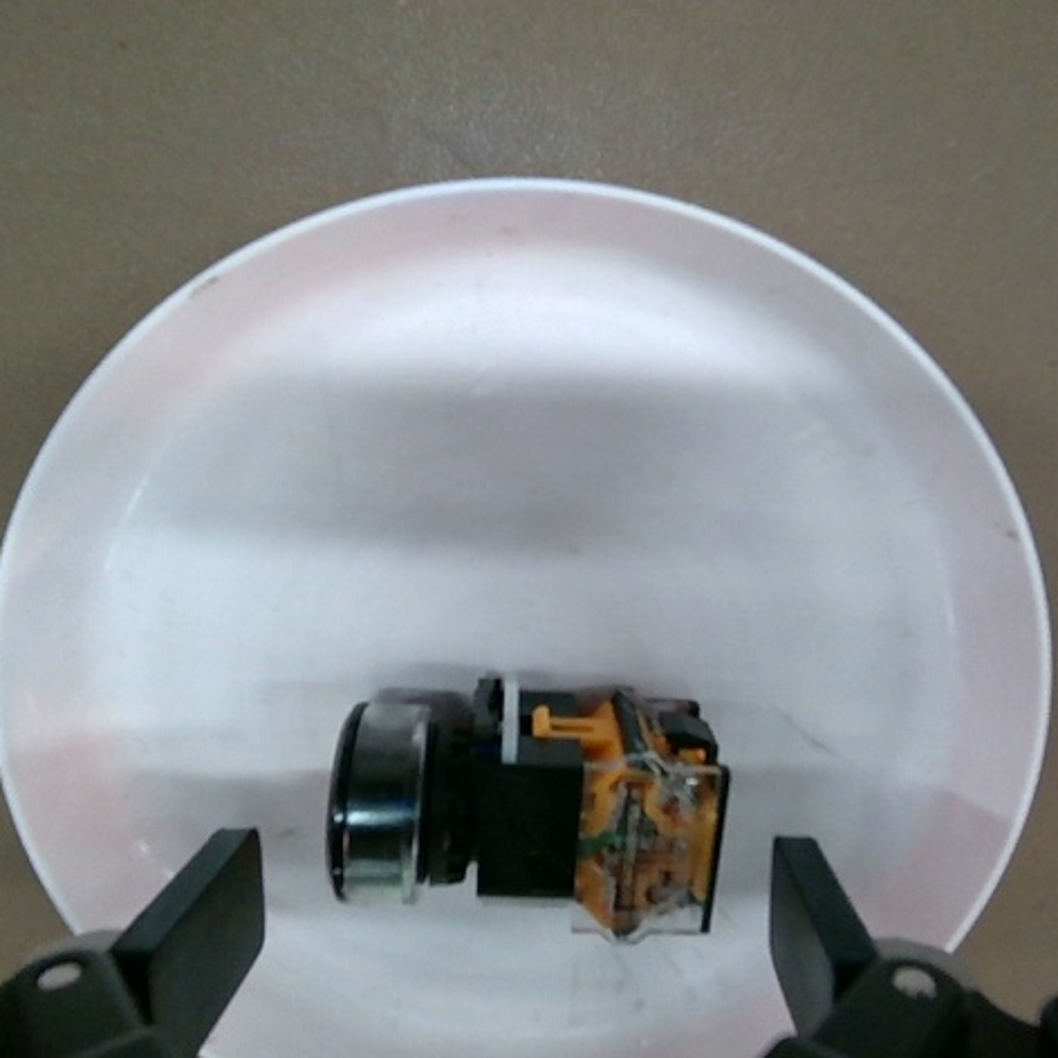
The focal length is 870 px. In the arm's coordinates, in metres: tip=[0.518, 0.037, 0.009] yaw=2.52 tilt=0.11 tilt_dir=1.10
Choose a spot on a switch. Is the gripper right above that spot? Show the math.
Switch: pixel (532, 801)
Going straight down, the gripper lands at: (524, 857)
Offset right in the picture: about 0.002 m
Offset up in the picture: about 0.019 m
Picture right, in the arm's axes = (cos(yaw), sin(yaw)) = (cos(2.52), sin(2.52)) = (-0.813, 0.582)
Picture up, in the arm's axes = (-sin(yaw), cos(yaw)) = (-0.582, -0.813)
Move = offset right * picture right + offset up * picture up = 0.002 * (-0.813, 0.582) + 0.019 * (-0.582, -0.813) = (-0.013, -0.014) m
New position = tip + move = (0.518, 0.037) + (-0.013, -0.014) = (0.505, 0.023) m
Length of the move = sqrt((-0.013)^2 + (-0.014)^2) = 0.019 m
Lined up (within 0.02 m)? 0.019 < 0.02, so yes
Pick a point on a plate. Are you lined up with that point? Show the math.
Plate: pixel (532, 449)
Going straight down, the gripper lands at: (524, 857)
Offset right in the picture: about 0.002 m
Offset up in the picture: about 0.076 m
Picture right, in the arm's axes = (cos(yaw), sin(yaw)) = (cos(2.52), sin(2.52)) = (-0.813, 0.582)
Picture up, in the arm's axes = (-sin(yaw), cos(yaw)) = (-0.582, -0.813)
Move = offset right * picture right + offset up * picture up = 0.002 * (-0.813, 0.582) + 0.076 * (-0.582, -0.813) = (-0.046, -0.061) m
New position = tip + move = (0.518, 0.037) + (-0.046, -0.061) = (0.472, -0.024) m
Length of the move = sqrt((-0.046)^2 + (-0.061)^2) = 0.076 m
Lined up (within 0.02 m)? 0.076 >= 0.02, so no
